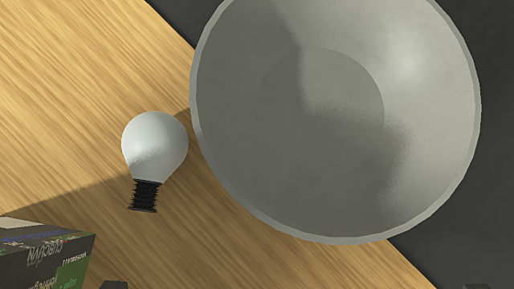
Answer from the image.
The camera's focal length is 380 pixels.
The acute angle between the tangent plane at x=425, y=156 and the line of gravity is 38 deg.
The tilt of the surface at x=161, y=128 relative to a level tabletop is 25 deg.
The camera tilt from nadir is 10 deg.
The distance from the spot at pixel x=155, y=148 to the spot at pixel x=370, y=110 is 11.4cm.
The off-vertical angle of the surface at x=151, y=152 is 66 deg.
